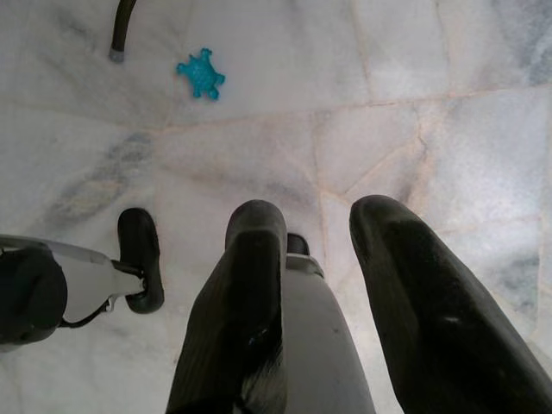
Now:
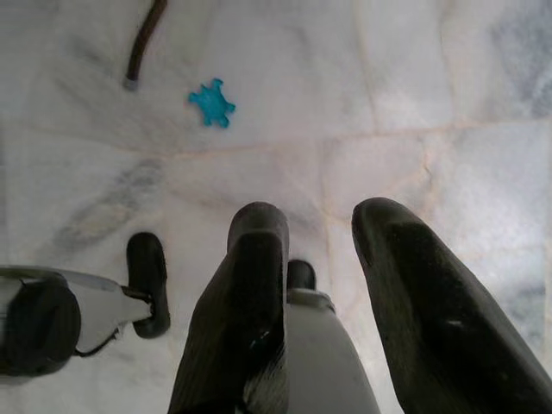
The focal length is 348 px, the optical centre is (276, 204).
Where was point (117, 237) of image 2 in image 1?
[108, 213]
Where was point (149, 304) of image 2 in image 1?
[142, 279]
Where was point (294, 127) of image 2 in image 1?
[286, 98]
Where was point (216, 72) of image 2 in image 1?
[205, 41]
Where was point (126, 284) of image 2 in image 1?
[117, 258]
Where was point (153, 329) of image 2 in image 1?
[147, 304]
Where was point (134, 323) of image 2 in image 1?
[127, 297]
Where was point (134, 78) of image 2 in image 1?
[120, 50]
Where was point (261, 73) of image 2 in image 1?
[251, 43]
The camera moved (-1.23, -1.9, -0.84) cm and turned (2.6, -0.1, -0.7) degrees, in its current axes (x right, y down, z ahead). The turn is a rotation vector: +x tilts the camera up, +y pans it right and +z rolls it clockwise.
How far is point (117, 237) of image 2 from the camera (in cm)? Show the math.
Match in image 1: (108, 213)
Lens distortion: small
Corrected for the turn = (108, 213) rotated by (-2.6, 0.1, 0.7) degrees = (108, 227)
Disparity in y = 227 − 237 = -10 px
Pixels from centre = 227 − 204 = 23 px
Depth = (focal length × move down − pixels from centre × move ahead) ÷ disparity = (348 × (-1.9) − 23 × (-0.84)) ÷ (-10) = (-661.2 − (-19.32)) ÷ (-10) = -641.88 ÷ (-10) = 64.2 cm
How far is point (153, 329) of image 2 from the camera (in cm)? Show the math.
Match in image 1: (147, 304)
Lens distortion: small
Corrected for the turn = (147, 304) rotated by (-2.6, 0.1, 0.7) degrees = (145, 320)
Disparity in y = 320 − 329 = -9 px, too small to triangulate
Depth ≈ 61.3 cm
